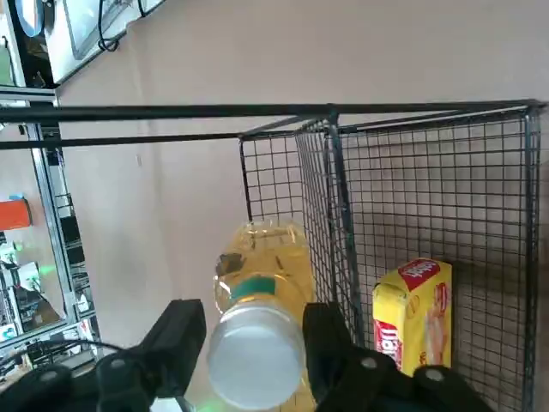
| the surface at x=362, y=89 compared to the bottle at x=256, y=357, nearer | bottle at x=256, y=357 |
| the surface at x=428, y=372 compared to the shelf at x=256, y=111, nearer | surface at x=428, y=372 |
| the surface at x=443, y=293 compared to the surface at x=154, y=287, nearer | surface at x=443, y=293 |
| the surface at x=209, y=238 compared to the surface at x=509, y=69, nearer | surface at x=509, y=69 |
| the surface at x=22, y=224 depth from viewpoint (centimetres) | 215.0 |
